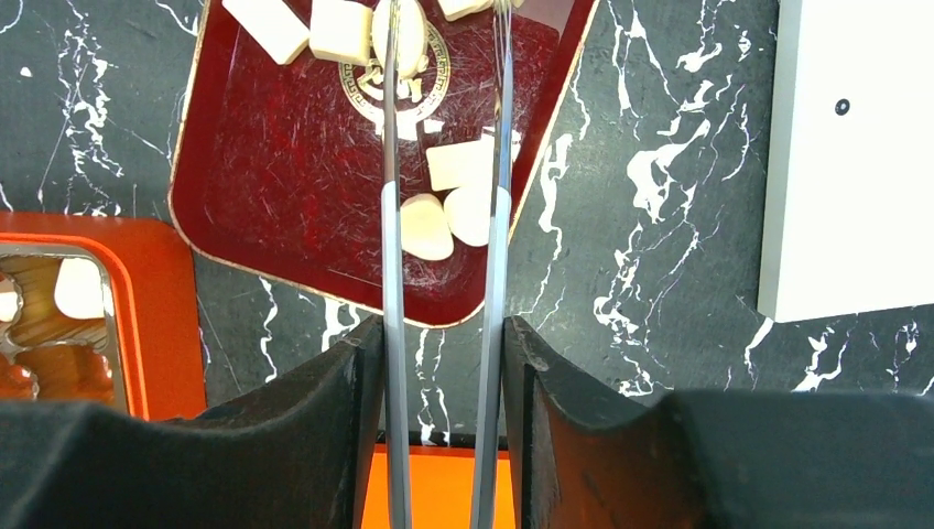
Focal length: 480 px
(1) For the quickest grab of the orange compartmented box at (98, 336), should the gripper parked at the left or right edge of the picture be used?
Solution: left
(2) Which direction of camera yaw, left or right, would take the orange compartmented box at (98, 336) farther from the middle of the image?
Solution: right
